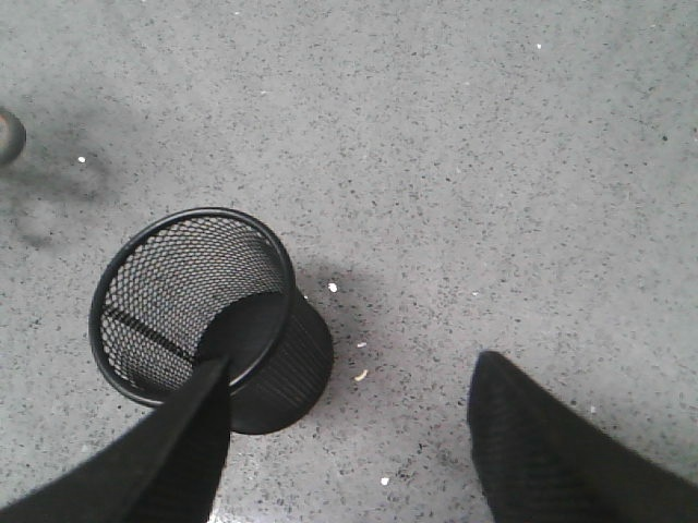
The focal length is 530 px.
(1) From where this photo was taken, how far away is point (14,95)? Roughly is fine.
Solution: about 45 centimetres
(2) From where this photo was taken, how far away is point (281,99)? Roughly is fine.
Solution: about 40 centimetres
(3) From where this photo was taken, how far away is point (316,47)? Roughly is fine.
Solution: about 42 centimetres
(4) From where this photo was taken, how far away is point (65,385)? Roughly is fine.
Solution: about 32 centimetres
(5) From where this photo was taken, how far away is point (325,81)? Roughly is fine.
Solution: about 40 centimetres
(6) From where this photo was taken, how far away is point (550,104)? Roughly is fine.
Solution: about 36 centimetres
